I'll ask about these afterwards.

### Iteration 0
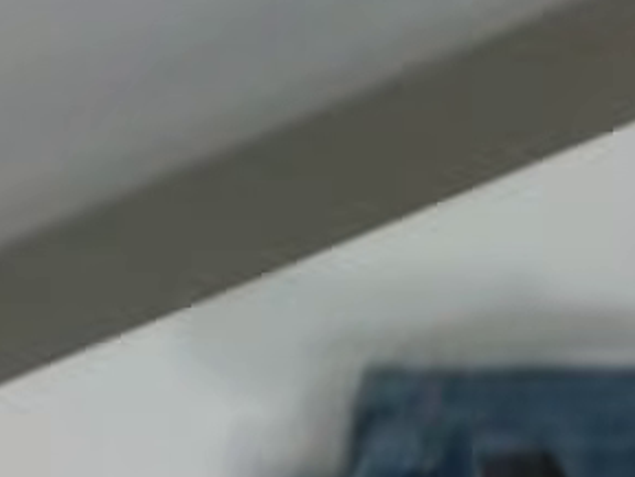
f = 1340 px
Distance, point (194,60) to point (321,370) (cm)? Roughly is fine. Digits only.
10
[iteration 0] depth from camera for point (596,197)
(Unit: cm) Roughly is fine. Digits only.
35
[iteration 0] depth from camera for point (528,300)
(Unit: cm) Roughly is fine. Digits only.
35

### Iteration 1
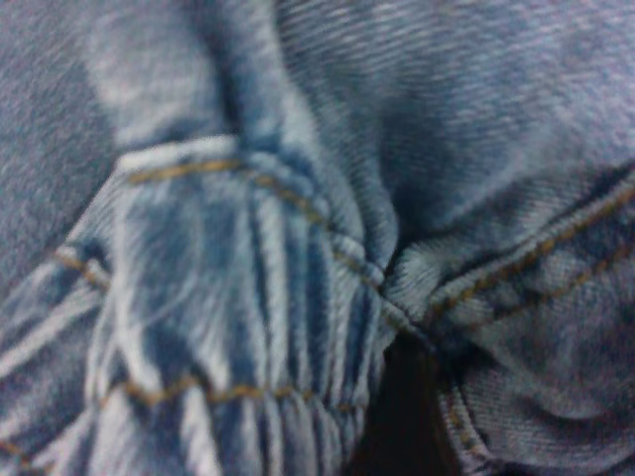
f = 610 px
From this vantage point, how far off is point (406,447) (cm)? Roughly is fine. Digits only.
9
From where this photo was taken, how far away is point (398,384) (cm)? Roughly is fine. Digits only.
10
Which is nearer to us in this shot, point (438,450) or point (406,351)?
point (438,450)
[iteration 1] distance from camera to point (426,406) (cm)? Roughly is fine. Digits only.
10

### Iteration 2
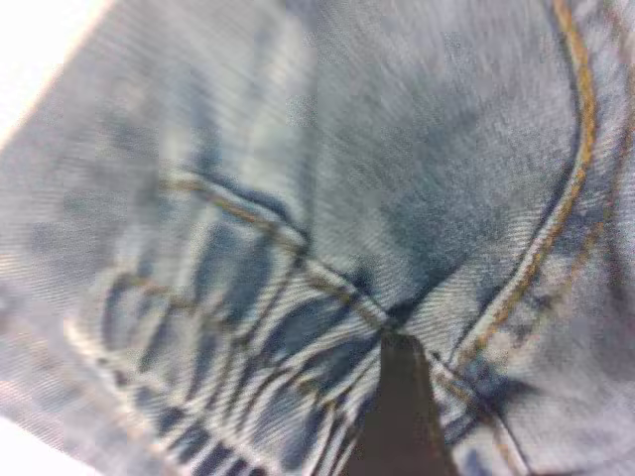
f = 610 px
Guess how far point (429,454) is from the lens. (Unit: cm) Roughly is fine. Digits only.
8
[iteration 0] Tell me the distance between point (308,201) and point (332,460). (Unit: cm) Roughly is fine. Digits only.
7

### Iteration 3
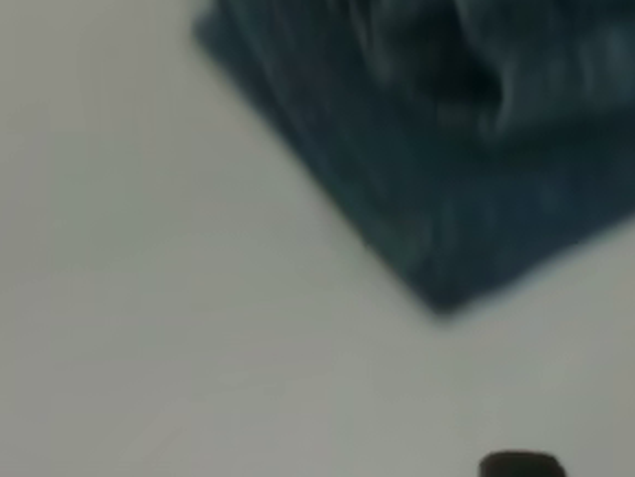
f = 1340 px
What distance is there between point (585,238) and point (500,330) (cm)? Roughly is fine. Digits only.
5
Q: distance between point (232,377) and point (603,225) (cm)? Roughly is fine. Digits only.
17
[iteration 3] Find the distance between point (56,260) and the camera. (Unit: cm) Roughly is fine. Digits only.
58
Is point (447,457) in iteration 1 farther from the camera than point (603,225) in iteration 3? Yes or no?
no
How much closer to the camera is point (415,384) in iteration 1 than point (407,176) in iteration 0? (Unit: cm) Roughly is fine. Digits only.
26
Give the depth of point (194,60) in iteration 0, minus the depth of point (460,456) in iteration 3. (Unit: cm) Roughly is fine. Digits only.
-16
